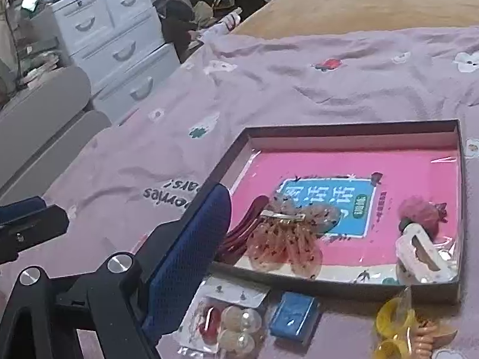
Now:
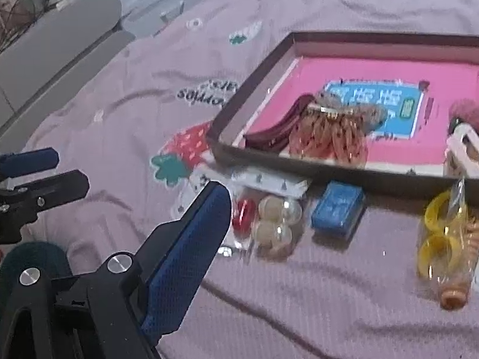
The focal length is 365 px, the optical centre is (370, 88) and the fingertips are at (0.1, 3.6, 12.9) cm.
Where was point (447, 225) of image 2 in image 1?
[396, 332]
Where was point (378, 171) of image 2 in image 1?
[330, 281]
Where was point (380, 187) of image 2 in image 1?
[334, 293]
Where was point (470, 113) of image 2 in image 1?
[419, 213]
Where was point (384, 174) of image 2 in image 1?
[336, 284]
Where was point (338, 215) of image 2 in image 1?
[294, 325]
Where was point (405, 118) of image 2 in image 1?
[357, 217]
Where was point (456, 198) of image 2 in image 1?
[404, 305]
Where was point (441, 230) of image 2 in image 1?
[391, 336]
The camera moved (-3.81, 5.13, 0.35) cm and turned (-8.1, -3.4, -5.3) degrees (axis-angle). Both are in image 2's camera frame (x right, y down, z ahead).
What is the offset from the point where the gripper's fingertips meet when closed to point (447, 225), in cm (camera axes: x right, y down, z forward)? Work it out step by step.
Same point in image 1: (396, 332)
Lens distortion: too large to triangulate
Estimated depth ≈ 25.2 cm
Right of the camera ≈ 5.7 cm
Down from the camera ≈ 10.1 cm
Offset = (right, down, depth) − fingertips = (5.7, 10.1, 25.2) − (0.1, 3.6, 12.9) = (5.6, 6.5, 12.3) cm
Between the fingers? no
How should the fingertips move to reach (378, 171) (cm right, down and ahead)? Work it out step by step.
Same point in image 1: (330, 281)
Lens distortion: too large to triangulate
Estimated depth ≈ 29.3 cm
Right of the camera = (x − centre x) × depth ÷ focal length = (378 − 370) × 29.3 ÷ 365 = 0.6 cm
Down from the camera = (y − centre y) × depth ÷ focal length = (171 − 88) × 29.3 ÷ 365 = 6.7 cm
Offset = (right, down, depth) − fingertips = (0.6, 6.7, 29.3) − (0.1, 3.6, 12.9) = (0.5, 3.1, 16.4) cm
Between the fingers? no
